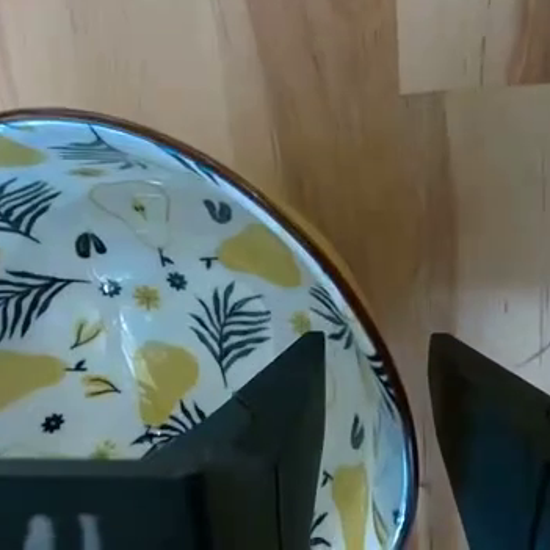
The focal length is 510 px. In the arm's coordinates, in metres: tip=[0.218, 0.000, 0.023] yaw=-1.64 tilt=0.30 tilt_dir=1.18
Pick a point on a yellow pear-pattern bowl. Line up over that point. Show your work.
Yellow pear-pattern bowl: at (69, 300)
Spot straight below the gripper: (407, 317)
Error right in the picture ≈ -0.088 m
Error up in the picture ≈ 0.005 m
Picture right, in the arm's axes = (cos(yaw), sin(yaw)) = (cos(-1.64), sin(-1.64)) = (-0.069, -0.998)
Picture up, in the arm's axes = (-sin(yaw), cos(yaw)) = (0.998, -0.069)
Move = error right * picture right + error up * picture up = -0.088 * (-0.069, -0.998) + 0.005 * (0.998, -0.069) = (0.011, 0.087) m
Target = tip + move = (0.218, 0.000) + (0.011, 0.087) = (0.229, 0.087) m
Length of the move = sqrt(0.011^2 + 0.087^2) = 0.088 m
Already lined up (within 0.02 m)? 0.088 >= 0.02, so no
